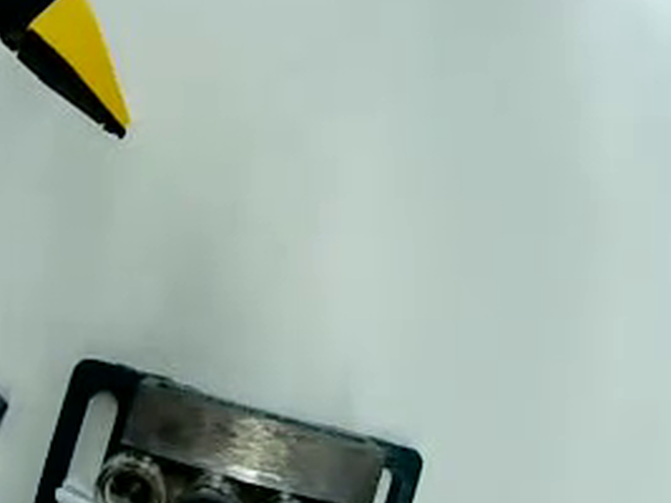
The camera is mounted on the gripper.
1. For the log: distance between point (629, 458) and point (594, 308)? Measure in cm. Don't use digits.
eight centimetres
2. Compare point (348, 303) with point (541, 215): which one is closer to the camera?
point (348, 303)
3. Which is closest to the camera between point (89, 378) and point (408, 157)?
point (89, 378)
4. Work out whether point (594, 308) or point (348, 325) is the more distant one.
point (594, 308)
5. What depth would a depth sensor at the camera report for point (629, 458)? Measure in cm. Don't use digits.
twenty-three centimetres
